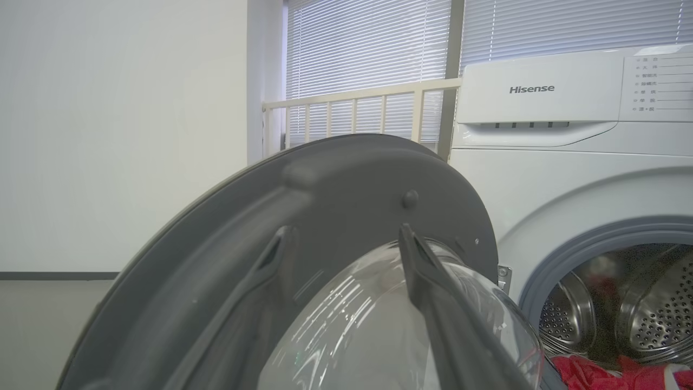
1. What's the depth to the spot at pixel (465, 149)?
approximately 40.8 cm
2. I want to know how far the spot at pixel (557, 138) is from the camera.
approximately 34.6 cm
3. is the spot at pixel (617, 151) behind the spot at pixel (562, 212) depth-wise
no
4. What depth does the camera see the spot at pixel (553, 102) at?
approximately 34.2 cm
